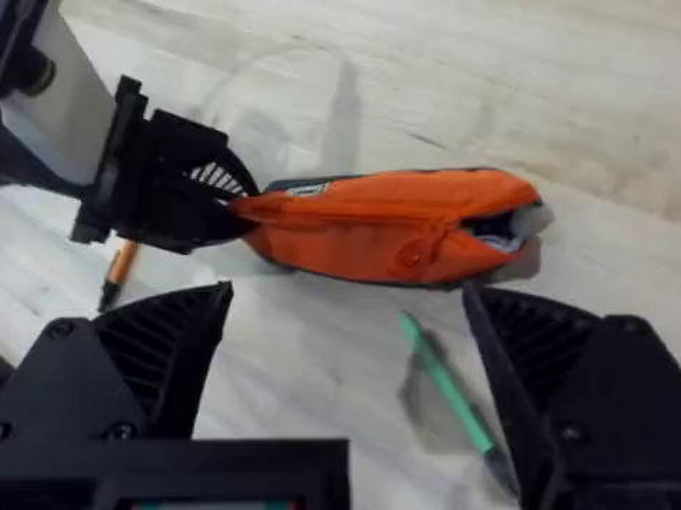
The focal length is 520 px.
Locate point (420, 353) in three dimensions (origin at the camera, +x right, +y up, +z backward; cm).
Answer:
(6.1, -7.5, -39.6)

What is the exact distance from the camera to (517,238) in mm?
356

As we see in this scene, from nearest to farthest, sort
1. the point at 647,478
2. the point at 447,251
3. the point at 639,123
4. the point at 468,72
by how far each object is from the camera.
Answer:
the point at 647,478 < the point at 447,251 < the point at 639,123 < the point at 468,72

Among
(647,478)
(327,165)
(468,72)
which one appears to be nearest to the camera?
(647,478)

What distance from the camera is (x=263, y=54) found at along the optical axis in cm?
51.5

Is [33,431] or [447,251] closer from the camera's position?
[33,431]

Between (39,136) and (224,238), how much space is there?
14.5cm

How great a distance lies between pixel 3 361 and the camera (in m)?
0.56

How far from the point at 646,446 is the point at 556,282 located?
0.29 metres

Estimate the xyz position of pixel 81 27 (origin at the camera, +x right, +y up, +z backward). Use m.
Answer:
(-0.314, 0.277, -0.625)

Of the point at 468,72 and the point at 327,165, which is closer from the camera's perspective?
the point at 468,72

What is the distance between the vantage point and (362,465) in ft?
1.32

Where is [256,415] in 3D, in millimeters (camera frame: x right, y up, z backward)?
(-72, -137, -444)

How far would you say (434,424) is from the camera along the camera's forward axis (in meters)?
0.39

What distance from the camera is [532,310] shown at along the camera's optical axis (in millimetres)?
154

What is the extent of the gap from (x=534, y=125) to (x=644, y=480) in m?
0.35

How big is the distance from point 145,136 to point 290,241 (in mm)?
126

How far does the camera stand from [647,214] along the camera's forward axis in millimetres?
363

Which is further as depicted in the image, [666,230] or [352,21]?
[352,21]

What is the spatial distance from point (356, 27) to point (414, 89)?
9.2 cm

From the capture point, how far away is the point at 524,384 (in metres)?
0.13

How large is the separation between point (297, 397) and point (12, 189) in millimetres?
447

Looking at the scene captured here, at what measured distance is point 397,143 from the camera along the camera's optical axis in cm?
44.3
